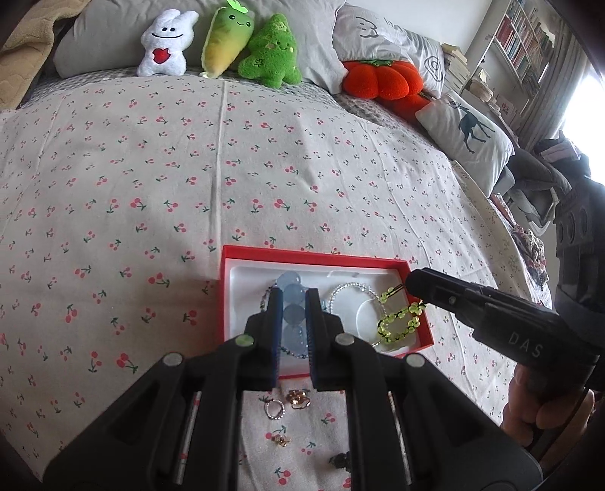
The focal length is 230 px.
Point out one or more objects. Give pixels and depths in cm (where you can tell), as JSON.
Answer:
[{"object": "clear crystal bracelet", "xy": [352, 289]}, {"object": "thin dark bead strand", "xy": [265, 298]}, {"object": "red box", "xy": [314, 258], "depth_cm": 18.3}]

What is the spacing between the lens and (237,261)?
16.8 centimetres

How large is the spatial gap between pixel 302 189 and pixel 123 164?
0.748 ft

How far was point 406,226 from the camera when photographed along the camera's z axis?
1.121 feet

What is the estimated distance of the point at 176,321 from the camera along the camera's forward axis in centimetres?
15.6

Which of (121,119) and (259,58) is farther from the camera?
(259,58)

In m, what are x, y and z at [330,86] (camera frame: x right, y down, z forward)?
(0.124, -0.493, 0.636)

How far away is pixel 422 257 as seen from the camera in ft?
1.01

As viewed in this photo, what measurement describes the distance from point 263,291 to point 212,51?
0.49 m

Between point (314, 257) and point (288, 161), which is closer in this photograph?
point (314, 257)

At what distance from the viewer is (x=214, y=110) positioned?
0.29 meters

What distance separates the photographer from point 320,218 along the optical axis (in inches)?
10.47

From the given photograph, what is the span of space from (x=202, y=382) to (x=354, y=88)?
825mm

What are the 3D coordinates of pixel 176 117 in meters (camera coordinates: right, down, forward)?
(-0.162, -0.168, 0.264)

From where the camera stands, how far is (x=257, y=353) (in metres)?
0.07

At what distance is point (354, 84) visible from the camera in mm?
625

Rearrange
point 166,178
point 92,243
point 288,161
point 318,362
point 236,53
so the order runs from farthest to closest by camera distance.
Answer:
point 236,53 → point 288,161 → point 166,178 → point 92,243 → point 318,362

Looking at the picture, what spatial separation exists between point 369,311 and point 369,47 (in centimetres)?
88.8
